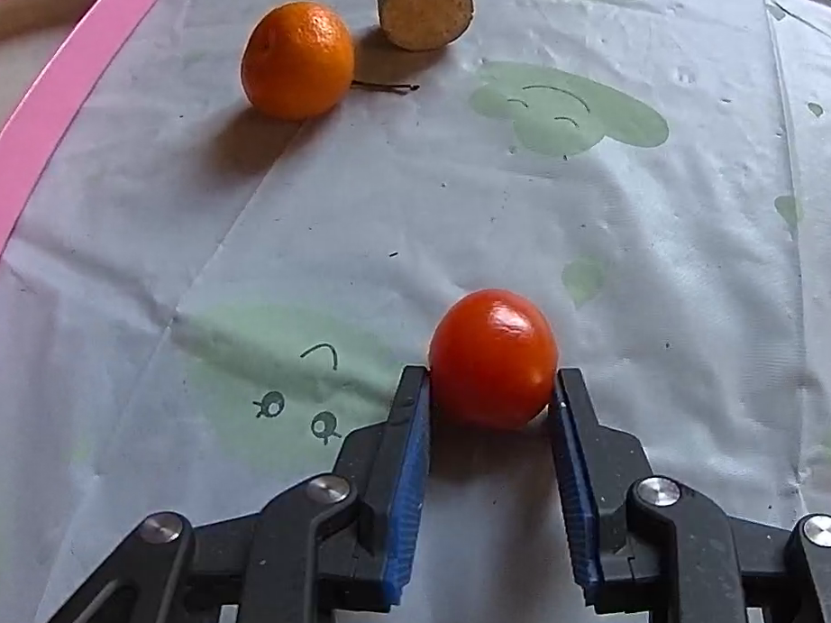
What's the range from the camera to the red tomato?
0.111 m
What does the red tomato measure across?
0.028 m
